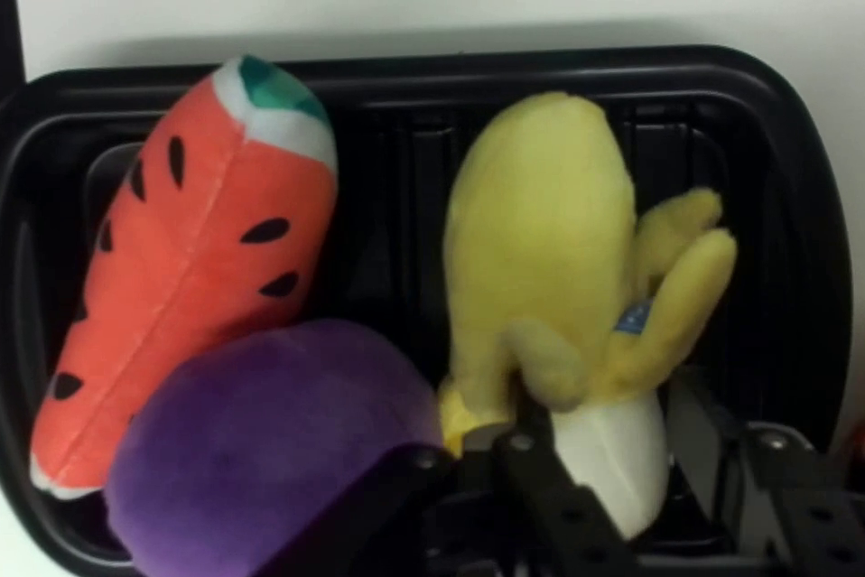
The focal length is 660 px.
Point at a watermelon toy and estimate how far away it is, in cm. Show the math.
Position in the image: (212, 231)
Opposite edges: (93, 251), (274, 325)
Span in the image = √((274 − 93)² + (325 − 251)²) = 196 px
Physical span ≈ 5.0 cm
Depth = focal length × physical span ÷ span in the image = 660 × 5.0 ÷ 196 = 16.8 cm
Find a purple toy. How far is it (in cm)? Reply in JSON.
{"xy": [273, 418], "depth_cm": 15.0}
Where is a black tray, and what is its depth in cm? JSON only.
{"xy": [706, 111], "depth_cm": 19.0}
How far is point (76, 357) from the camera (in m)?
0.178
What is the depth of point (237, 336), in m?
0.174
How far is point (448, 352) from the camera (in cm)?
22.0
